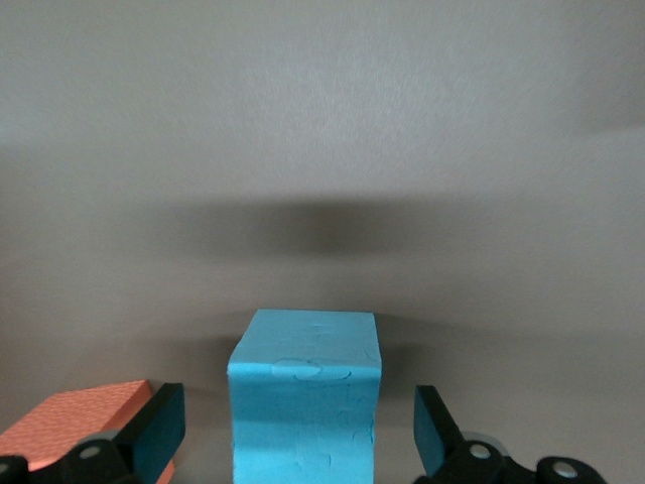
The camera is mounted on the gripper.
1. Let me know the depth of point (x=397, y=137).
0.187 m
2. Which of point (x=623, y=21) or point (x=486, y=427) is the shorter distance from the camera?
Point (x=623, y=21)
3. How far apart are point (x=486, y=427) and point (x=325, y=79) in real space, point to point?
0.204 m
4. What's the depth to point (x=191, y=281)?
0.208 m
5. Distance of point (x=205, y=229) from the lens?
0.202 m
